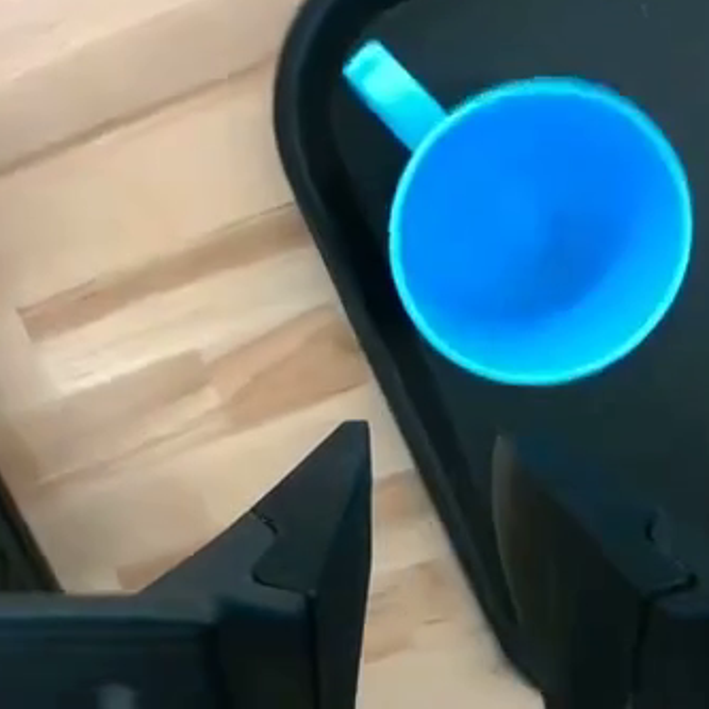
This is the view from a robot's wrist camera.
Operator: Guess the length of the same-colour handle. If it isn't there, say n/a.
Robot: approximately 0.031m
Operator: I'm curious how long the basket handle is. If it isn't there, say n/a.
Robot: n/a
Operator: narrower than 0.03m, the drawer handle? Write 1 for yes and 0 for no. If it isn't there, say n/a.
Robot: n/a
